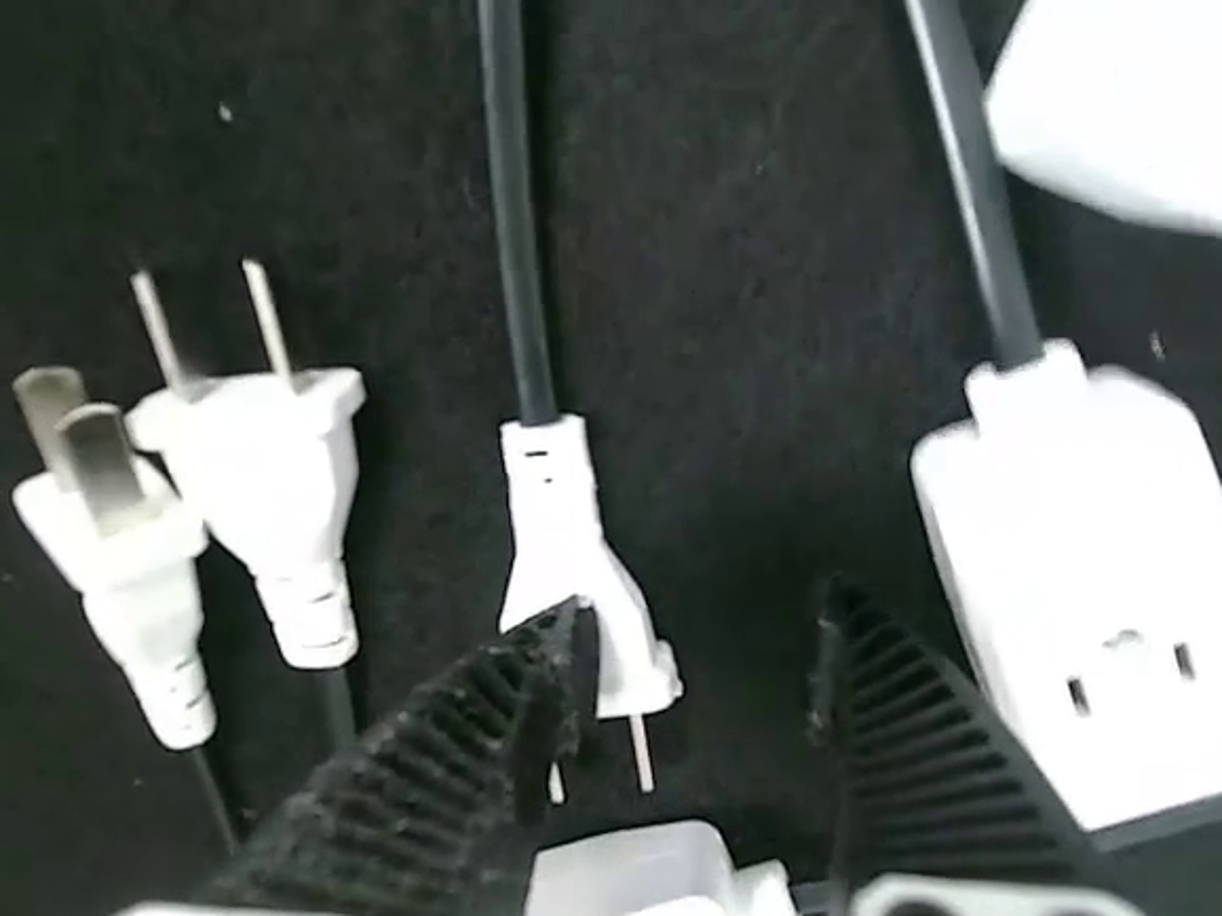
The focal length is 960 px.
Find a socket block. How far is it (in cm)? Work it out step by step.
Location: (1109, 592)
Edge pixels: (1026, 365), (1173, 807)
Apparent size = √((1173 − 1026)² + (807 − 365)²) = 466 px
Physical size ≈ 5.3 cm
Depth = focal length × physical size / apparent size = 960 × 5.3 / 466 = 10.9 cm
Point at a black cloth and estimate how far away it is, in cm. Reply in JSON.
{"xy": [718, 317], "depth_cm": 10.9}
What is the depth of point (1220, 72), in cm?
7.8
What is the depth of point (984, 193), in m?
0.100
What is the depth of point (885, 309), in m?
0.108
